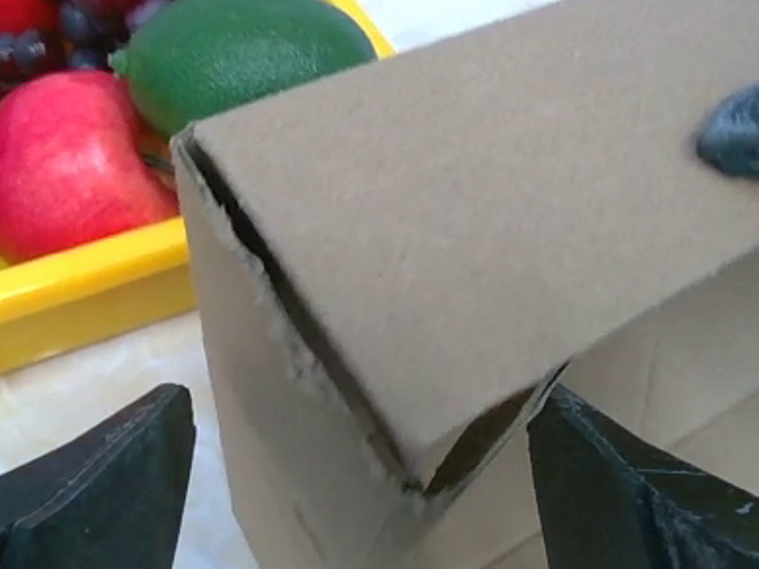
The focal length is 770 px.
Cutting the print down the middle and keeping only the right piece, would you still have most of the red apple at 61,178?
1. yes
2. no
2
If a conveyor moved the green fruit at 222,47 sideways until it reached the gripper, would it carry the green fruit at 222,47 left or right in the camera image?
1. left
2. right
2
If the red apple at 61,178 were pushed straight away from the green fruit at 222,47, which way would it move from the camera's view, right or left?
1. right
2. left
2
